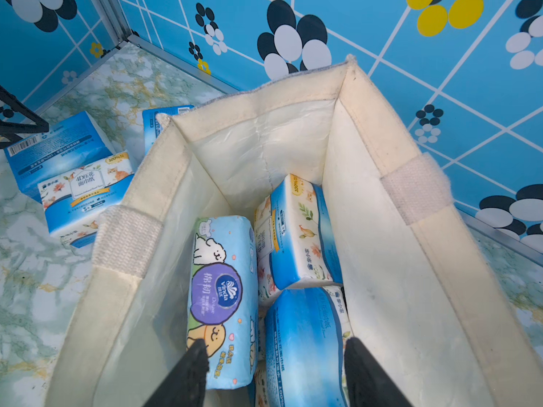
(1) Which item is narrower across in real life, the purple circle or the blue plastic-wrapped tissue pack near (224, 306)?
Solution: purple circle
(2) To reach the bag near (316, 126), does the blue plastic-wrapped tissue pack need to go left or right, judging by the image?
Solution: right
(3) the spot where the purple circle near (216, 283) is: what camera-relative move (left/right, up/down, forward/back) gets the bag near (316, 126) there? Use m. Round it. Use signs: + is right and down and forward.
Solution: (-0.08, 0.12, -0.04)
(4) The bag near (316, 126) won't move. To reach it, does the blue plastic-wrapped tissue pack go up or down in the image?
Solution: up
